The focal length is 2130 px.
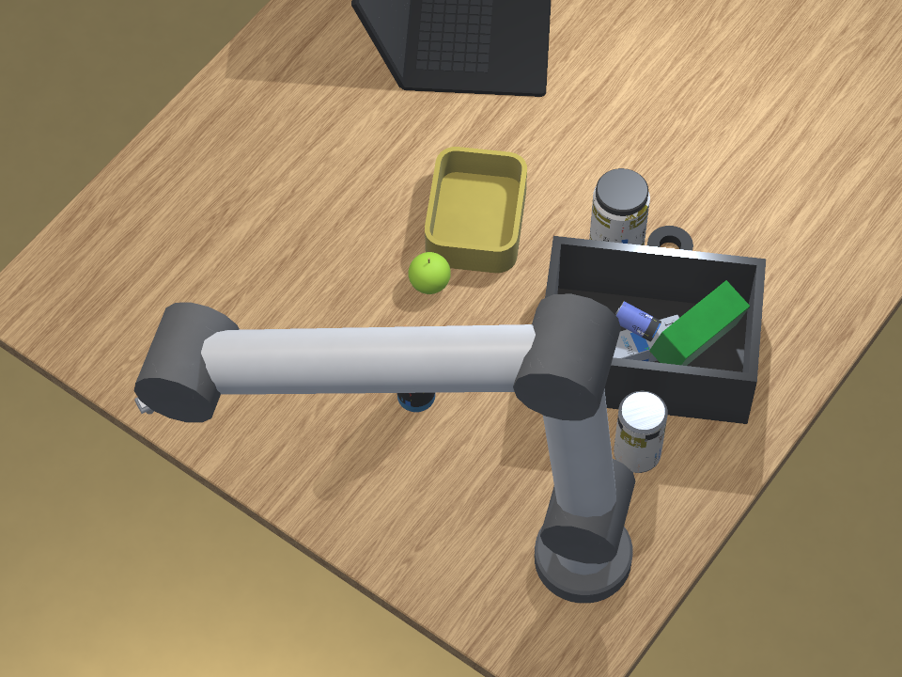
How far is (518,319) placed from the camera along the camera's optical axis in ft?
10.086

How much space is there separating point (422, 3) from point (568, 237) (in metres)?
0.570

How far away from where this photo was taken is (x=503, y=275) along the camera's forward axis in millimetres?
3113

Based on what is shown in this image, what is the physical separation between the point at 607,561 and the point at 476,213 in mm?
660

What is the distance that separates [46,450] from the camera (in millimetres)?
3760

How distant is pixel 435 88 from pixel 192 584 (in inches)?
38.18

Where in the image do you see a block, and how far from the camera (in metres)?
(700, 326), 2.933 metres

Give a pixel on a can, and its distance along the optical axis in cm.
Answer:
[640,431], 284.1 cm

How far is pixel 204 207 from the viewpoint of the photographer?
125.19 inches

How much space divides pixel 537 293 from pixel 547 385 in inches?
28.10

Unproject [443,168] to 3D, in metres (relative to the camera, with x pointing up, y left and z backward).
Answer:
(0.254, 0.011, -3.182)

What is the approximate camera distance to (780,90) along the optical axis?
10.769 ft

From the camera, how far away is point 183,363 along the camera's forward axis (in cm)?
250.2

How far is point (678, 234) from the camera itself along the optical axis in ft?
10.250

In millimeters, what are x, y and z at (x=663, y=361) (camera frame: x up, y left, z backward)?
(-32, -298, -2974)

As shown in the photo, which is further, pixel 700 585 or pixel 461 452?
pixel 700 585

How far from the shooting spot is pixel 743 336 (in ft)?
10.015

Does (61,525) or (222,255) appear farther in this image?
(61,525)

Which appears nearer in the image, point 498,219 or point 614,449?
point 614,449
